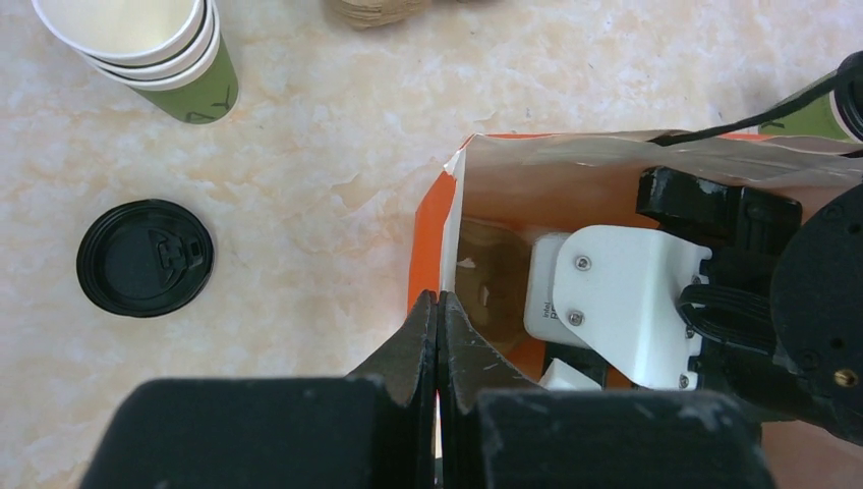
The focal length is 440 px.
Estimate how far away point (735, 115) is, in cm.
48.3
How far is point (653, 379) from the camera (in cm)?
15.0
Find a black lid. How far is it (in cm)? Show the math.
Position in the image: (145, 252)
Edges: (145, 200), (145, 316)
Size in pixels = 316 − 200 = 116 px
Actual size ≈ 9.2 cm
Distance from the camera = focal length × actual size ÷ size in pixels = 440 × 9.2 ÷ 116 = 34.9 cm
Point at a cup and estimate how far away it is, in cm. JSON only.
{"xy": [130, 33], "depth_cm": 25.1}
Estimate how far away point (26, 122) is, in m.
0.361
